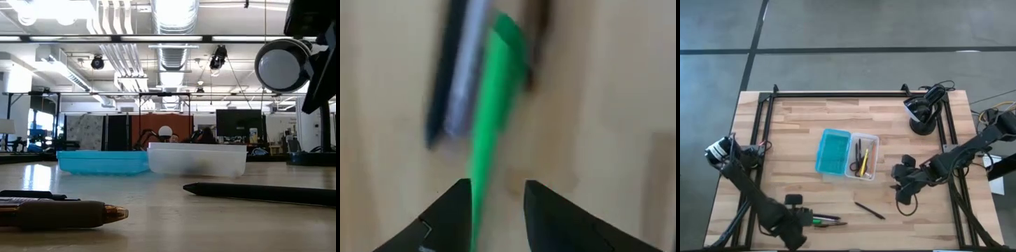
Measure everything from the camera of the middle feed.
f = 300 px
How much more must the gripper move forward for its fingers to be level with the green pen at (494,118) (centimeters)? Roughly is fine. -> 5 cm
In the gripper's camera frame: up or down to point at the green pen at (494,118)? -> up
